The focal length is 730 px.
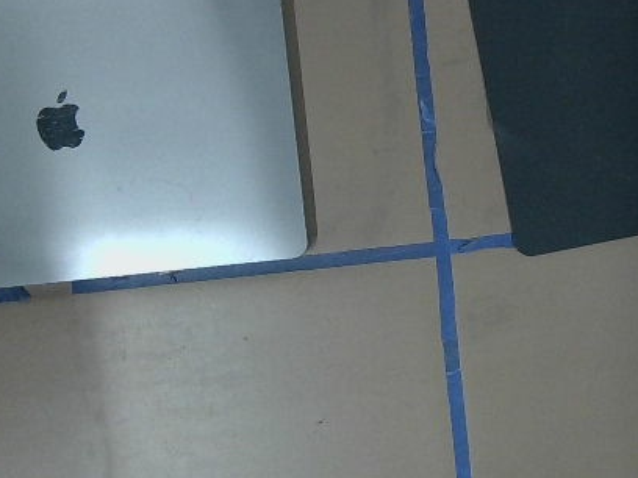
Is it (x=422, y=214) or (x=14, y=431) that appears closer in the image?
(x=422, y=214)

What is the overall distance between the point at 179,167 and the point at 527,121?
0.23m

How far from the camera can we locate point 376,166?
48.2cm

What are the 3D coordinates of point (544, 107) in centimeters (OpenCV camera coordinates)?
(14.7, -8.6, 46.6)

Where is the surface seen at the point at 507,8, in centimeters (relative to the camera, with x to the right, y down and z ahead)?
(12.2, -14.9, 46.6)

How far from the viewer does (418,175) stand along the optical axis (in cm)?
48.0

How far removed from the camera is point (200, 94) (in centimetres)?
48.7

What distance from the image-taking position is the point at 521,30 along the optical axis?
1.527 ft

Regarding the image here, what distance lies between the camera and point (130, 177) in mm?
495

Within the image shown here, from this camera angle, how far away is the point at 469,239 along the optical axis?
1.570 feet

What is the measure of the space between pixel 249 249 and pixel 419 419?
0.16m

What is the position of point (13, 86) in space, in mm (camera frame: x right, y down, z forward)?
(-200, -100, 500)

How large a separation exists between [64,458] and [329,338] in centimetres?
20.3

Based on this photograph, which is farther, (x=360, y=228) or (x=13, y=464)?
(x=13, y=464)

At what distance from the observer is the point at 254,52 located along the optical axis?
0.48 metres

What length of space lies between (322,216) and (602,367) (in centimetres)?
21.5

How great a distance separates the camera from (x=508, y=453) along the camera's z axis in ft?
1.59

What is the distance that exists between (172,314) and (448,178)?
20.7 cm

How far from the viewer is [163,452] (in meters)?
0.51

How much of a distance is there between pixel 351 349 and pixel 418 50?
0.20 m
